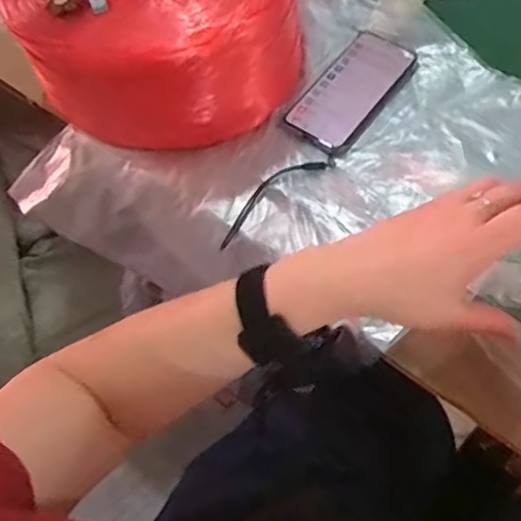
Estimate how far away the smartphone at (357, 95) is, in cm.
65.4
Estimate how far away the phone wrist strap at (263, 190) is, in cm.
59.7
